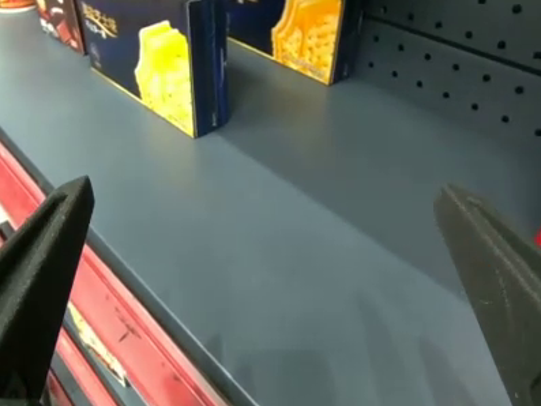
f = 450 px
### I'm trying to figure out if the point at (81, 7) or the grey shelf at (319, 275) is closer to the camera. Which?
the grey shelf at (319, 275)

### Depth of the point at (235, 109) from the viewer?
410 millimeters

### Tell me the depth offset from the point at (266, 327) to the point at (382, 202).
80 millimeters

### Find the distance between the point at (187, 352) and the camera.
232 millimeters

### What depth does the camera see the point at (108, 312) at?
260 millimeters

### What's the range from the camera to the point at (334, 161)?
361 millimeters

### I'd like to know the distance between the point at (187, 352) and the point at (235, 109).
243 millimeters

